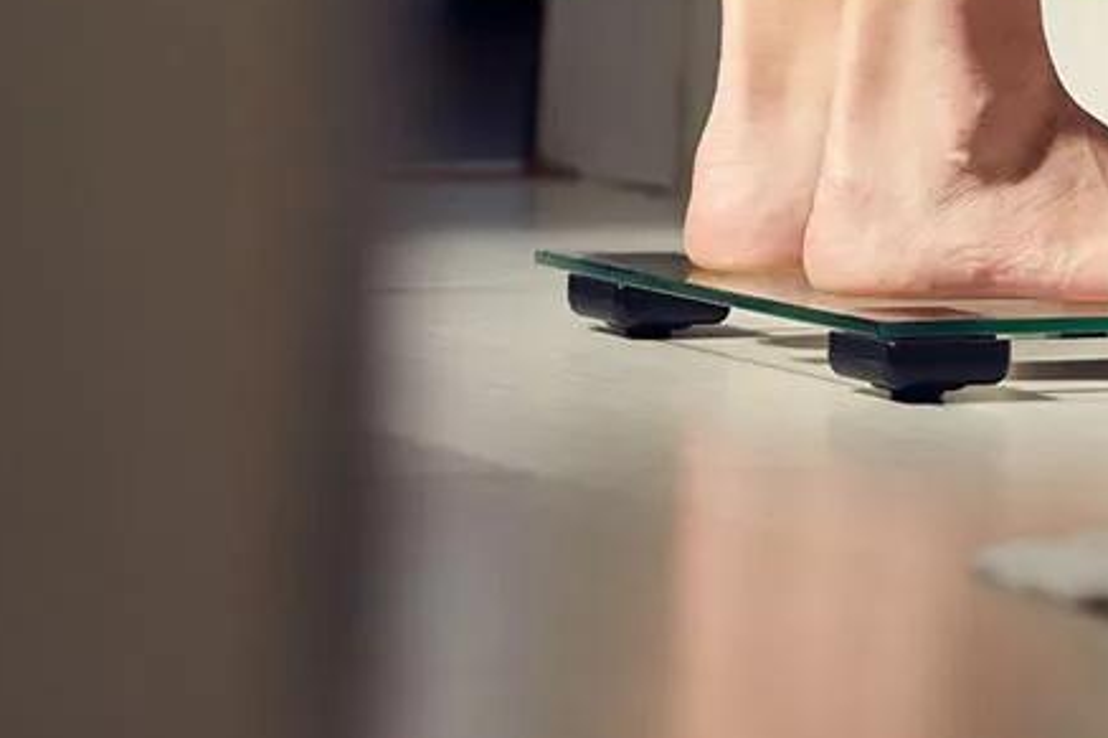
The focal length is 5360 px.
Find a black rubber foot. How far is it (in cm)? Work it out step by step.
Position in the image: (919, 363)
Opposite edges: (830, 361), (1005, 366)
Apparent size = √((1005 - 830)² + (366 - 361)²) = 175 px
True size ≈ 6.5 cm
Distance = focal length · true size / apparent size = 5360 · 6.5 / 175 = 199.1 cm
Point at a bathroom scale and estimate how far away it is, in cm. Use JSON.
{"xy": [985, 328], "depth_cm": 196.2}
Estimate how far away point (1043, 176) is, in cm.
204.4
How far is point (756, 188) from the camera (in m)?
2.116
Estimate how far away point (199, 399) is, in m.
0.924
